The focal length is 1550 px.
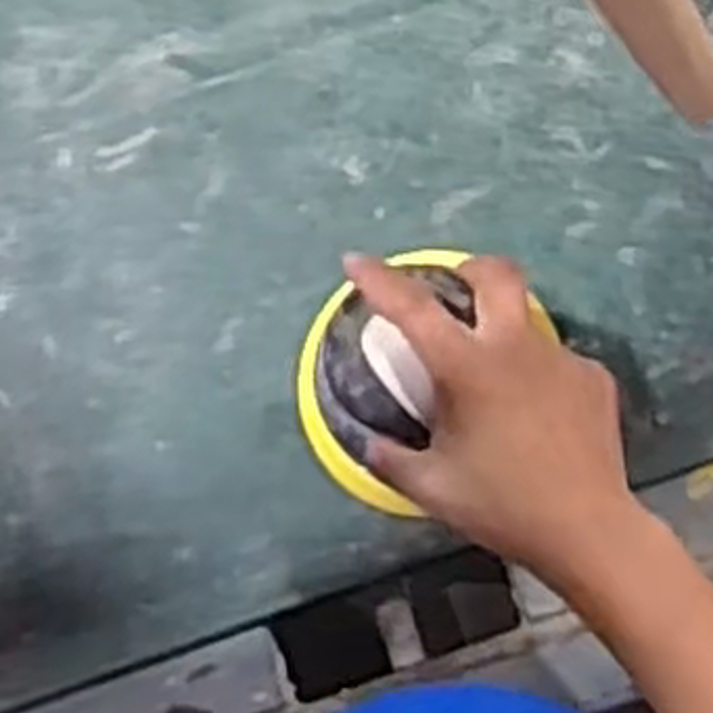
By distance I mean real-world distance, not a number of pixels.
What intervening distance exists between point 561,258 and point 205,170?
176mm

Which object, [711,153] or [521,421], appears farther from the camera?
[711,153]

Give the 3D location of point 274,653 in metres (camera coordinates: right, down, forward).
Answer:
(-0.035, 0.132, 0.713)

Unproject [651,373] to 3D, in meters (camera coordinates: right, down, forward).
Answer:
(0.136, 0.008, 0.707)

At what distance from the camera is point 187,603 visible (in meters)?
0.713

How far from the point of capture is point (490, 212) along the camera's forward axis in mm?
724

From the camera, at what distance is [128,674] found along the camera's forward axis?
71.6 centimetres

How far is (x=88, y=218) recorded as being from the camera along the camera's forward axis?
750 millimetres

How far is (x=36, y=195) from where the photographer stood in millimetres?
754

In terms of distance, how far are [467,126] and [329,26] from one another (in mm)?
85

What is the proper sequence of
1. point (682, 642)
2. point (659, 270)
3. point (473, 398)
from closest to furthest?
point (682, 642), point (473, 398), point (659, 270)

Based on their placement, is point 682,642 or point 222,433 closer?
point 682,642

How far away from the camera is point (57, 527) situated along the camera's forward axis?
0.722 m

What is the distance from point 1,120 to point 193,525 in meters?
0.219

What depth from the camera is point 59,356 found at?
73.8 centimetres

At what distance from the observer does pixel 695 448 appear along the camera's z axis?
69.9 centimetres

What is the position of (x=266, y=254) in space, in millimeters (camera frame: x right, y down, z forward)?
(-42, -49, 740)

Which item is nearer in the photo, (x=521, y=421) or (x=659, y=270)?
(x=521, y=421)

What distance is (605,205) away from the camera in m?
0.710

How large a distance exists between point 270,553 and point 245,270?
0.132 m

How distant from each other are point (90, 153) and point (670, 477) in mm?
315

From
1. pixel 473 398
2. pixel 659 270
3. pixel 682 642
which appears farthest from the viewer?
pixel 659 270

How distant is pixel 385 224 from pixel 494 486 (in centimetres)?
17.7
